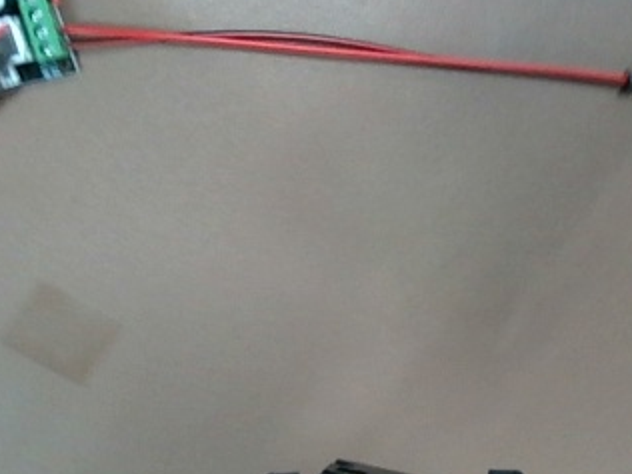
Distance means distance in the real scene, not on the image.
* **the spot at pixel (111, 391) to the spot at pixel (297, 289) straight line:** 7 cm.
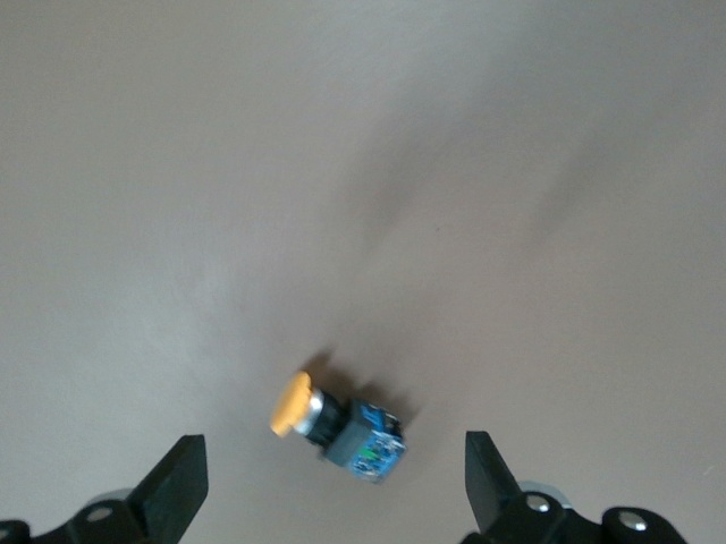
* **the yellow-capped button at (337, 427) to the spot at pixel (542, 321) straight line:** 14 cm.
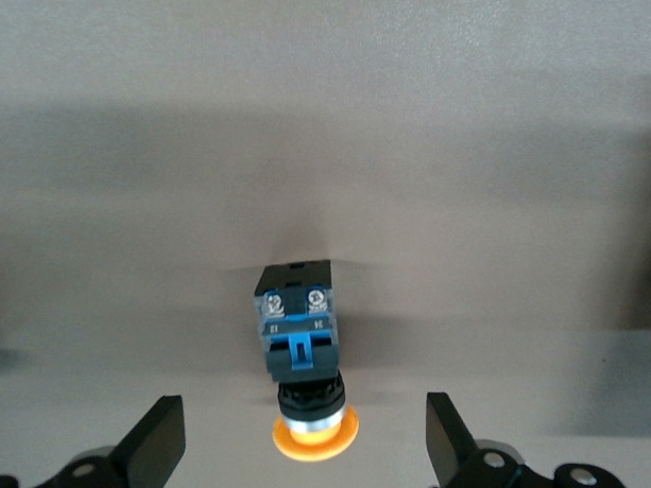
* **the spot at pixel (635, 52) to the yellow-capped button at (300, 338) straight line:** 17 cm.
